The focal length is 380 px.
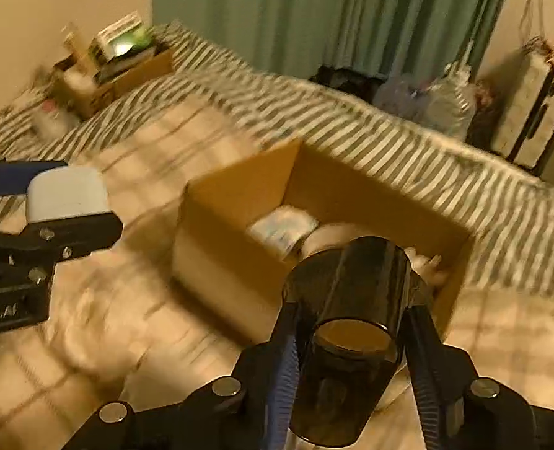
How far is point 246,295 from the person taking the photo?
0.921 feet

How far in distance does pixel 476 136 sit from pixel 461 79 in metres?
0.496

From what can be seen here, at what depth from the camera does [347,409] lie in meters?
0.106

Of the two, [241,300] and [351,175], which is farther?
[351,175]

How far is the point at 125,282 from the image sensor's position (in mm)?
305

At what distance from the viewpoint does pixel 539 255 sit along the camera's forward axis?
38.3 cm

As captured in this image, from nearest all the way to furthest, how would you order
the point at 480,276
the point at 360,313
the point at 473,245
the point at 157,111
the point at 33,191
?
the point at 360,313
the point at 33,191
the point at 473,245
the point at 480,276
the point at 157,111

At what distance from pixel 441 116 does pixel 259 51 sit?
2.897 feet

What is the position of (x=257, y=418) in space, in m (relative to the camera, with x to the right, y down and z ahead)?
(-0.005, 0.037, 0.067)

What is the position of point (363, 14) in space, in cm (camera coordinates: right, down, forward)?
(49.1, -132.3, 209.7)

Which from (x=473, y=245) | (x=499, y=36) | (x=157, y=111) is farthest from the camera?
(x=499, y=36)

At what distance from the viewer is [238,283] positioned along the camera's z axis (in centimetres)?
28.1

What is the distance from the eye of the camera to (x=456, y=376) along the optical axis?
0.237 ft

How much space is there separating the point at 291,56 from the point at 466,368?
1.997 m

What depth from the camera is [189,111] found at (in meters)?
0.470

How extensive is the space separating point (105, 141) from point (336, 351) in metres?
0.493

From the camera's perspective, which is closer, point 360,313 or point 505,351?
point 360,313

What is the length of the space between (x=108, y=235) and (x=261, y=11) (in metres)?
1.526

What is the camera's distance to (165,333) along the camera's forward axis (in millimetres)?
291

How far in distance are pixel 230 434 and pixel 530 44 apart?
7.635 feet

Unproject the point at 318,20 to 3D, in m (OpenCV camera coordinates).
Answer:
(0.188, -1.140, 1.912)

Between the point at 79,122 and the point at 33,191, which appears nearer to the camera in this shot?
the point at 33,191

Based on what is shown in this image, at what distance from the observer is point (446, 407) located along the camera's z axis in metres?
0.065
